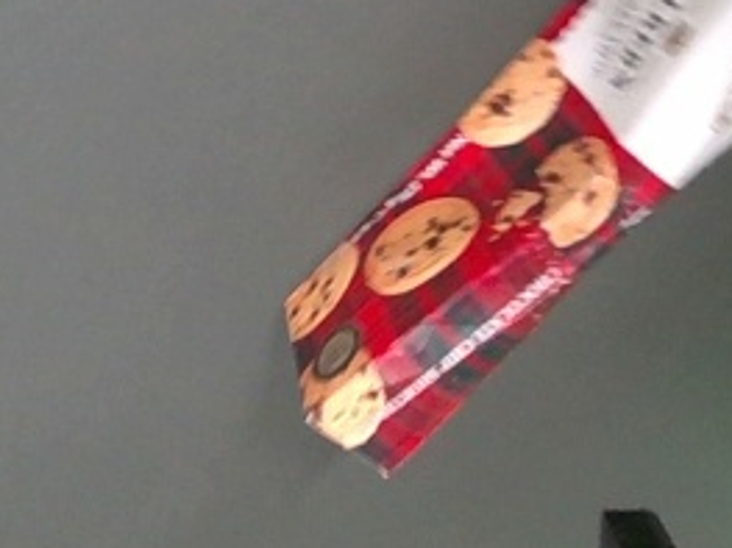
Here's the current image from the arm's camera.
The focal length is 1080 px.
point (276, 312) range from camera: 45 centimetres
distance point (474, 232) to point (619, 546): 24 centimetres
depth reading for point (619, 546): 14 centimetres
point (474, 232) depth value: 37 centimetres
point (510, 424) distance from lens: 49 centimetres
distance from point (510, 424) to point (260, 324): 12 centimetres
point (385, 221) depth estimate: 41 centimetres
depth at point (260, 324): 45 centimetres
